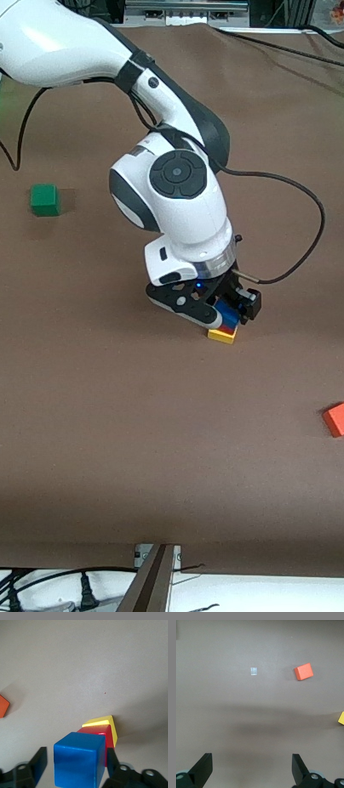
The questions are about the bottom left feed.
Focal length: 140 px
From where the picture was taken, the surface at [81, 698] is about 286 millimeters away.
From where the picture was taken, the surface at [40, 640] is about 304 millimeters away.
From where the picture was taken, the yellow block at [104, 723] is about 220 millimeters away.
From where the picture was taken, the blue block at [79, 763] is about 131 millimeters away.
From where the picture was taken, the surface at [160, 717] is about 242 millimeters away.
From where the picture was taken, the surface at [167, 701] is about 236 millimeters away.
